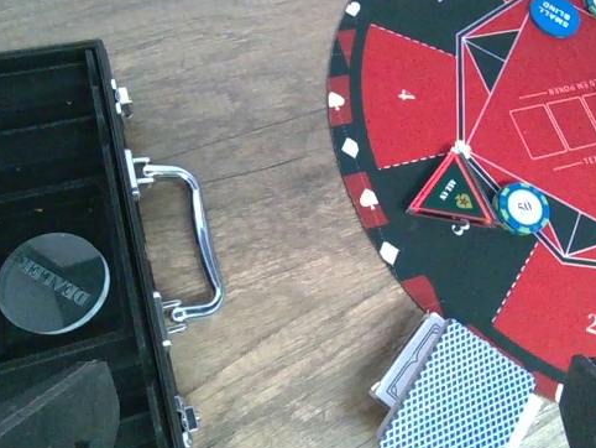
Query: Estimate how far from the lens point (95, 156) is. (in millimetres) Number only.
Result: 331
Query: So how far away from us is point (225, 286) in this picture? (in millimetres) Number only.
Result: 322
Query: How far does the camera sit from point (285, 313)? (in millimetres) Number only.
Result: 319
Query: Point (95, 156) to point (376, 208), how far? (in millimetres) Number only.
Result: 194
Query: Checking: how far is point (463, 16) from my camera right now? (in millimetres) Number only.
Result: 414
Query: Find the distance between point (134, 5) and the camera. (in millimetres) Number only.
Result: 388
Query: Compute the depth of point (376, 208) in camera coordinates. (in millimetres) Number only.
Result: 347
Query: Can you measure point (285, 313) to point (63, 185)? (in millimetres) Number only.
Result: 160
